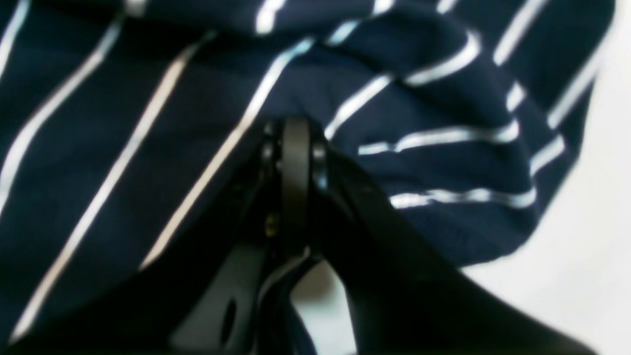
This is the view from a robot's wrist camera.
Point (x=36, y=40) to the t-shirt near (x=103, y=135), how far? Use a full sentence.
=> The distance of point (x=36, y=40) from the t-shirt near (x=103, y=135) is about 38 millimeters.
Range to point (x=555, y=307)? Use a full sentence.
=> The estimated depth of point (x=555, y=307) from the camera is 147 millimeters.
The t-shirt near (x=103, y=135) — depth? Use a full sentence.
=> From the lens, the t-shirt near (x=103, y=135) is about 114 millimeters away.
Camera-to-point (x=110, y=129) range? Tell me briefly.
=> Looking through the camera, point (x=110, y=129) is about 114 millimeters away.
Give me the range from the camera to point (x=23, y=60). Tell me briefly.
=> Point (x=23, y=60) lies at roughly 104 millimeters from the camera.
Tell me how far into the scene point (x=83, y=131) sits, measured from the camera. Use a full sentence.
=> In this image, the depth of point (x=83, y=131) is roughly 113 millimeters.
Can you tell how far point (x=565, y=153) is from the camera? Use a full sentence.
=> The distance between the camera and point (x=565, y=153) comes out to 132 millimeters.
